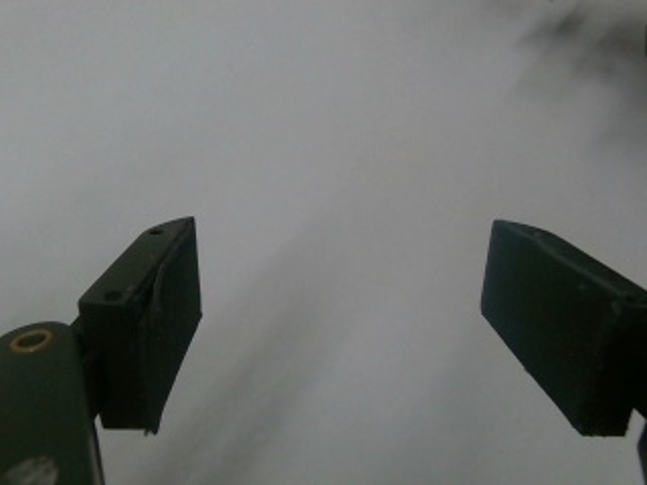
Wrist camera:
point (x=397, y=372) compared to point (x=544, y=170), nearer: Point (x=397, y=372)
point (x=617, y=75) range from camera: 0.306 m
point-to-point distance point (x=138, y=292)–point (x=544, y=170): 0.232 m
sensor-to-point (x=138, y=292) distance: 0.069 m
